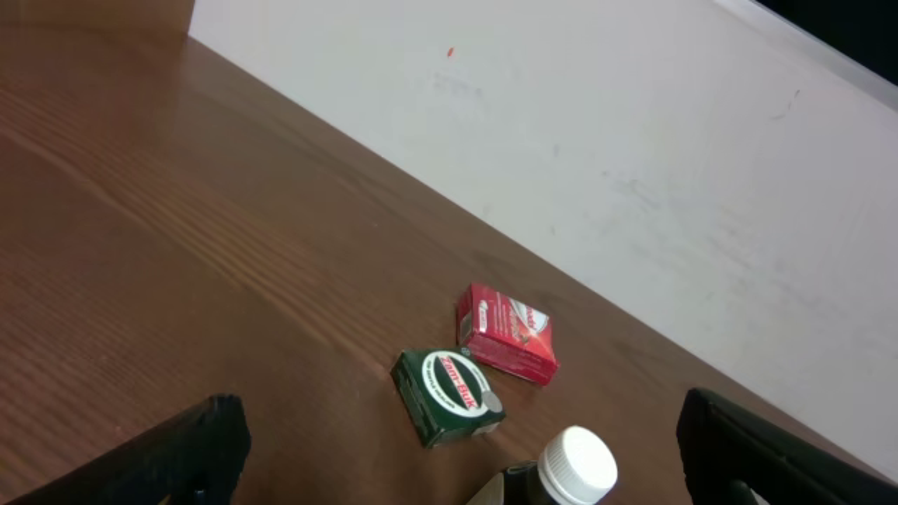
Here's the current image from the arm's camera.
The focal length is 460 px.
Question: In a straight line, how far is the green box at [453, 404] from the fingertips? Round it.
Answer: I'd put it at 22 cm.

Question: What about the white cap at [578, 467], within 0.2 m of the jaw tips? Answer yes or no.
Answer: Yes

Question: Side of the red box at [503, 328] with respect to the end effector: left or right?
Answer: Right, judging by the image.

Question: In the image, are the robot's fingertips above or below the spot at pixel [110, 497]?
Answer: The robot's fingertips appear above the spot at pixel [110, 497] in the image.

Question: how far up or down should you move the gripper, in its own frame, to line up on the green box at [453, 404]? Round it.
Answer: Go 15 cm down.

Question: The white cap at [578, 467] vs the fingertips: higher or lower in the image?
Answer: The white cap at [578, 467] is lower in the image.

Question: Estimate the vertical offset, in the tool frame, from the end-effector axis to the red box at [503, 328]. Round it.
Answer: Move the gripper 15 cm down.

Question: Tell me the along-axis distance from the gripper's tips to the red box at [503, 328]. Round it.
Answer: Approximately 25 cm.

